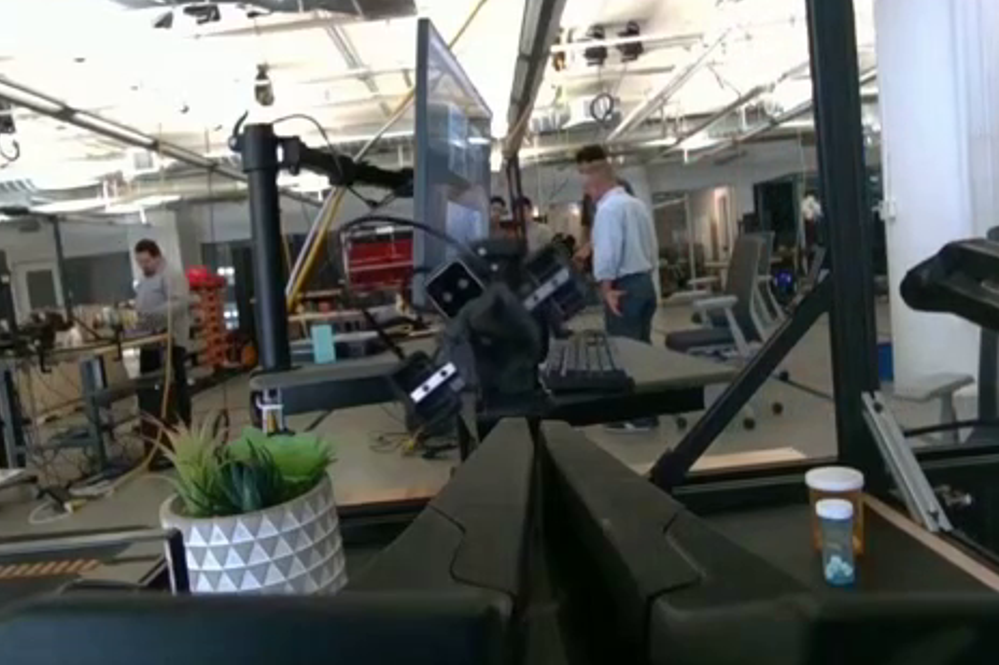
Q1. With respect to the gripper, is the white cap at (832, 483) located on the left or on the right? Return JSON.
A1. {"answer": "right"}

Q2. How deep is the white cap at (832, 483) relative to the fingertips, in the gripper's pointing direction in centimetres? Return JSON.
A2. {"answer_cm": 31.8}

